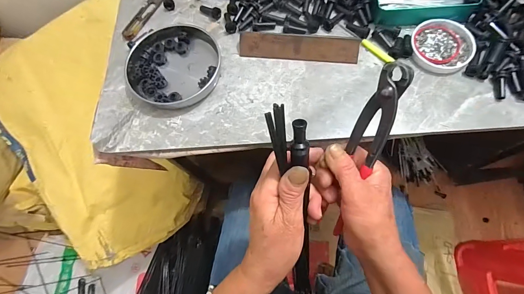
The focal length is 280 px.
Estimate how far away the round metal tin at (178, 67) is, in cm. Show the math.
Edge pixels: (125, 67), (220, 67)
Real size ≈ 14.7 cm
Apparent size = 220 - 125 = 95 px
Depth = focal length · real size / apparent size = 280 · 14.7 / 95 = 43.3 cm
